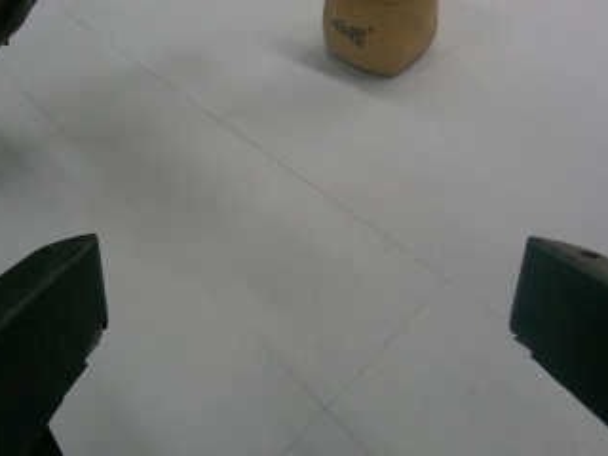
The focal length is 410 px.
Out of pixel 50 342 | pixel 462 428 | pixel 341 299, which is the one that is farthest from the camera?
pixel 341 299

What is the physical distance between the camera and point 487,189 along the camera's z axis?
9.92 inches

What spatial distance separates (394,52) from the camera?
0.294 m

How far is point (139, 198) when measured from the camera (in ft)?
0.922

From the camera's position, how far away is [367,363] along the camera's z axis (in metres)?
0.205

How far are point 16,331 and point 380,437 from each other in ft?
0.557

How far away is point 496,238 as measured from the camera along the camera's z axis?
0.768ft

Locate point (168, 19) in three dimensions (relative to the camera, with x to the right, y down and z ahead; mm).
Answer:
(-138, -211, 406)

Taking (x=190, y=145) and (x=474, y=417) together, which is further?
(x=190, y=145)

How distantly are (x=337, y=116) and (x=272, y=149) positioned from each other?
5.3cm

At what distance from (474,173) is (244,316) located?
162 mm

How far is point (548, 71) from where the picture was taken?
0.299m

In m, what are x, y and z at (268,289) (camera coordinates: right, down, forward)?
(-0.020, 0.035, 0.232)

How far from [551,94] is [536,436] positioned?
0.216m

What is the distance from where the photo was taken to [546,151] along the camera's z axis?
0.262 metres

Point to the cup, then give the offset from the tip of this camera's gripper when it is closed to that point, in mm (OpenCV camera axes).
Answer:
(380, 33), offset (53, -141, 172)

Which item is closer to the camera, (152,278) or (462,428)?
(462,428)

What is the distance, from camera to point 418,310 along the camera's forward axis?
0.217m
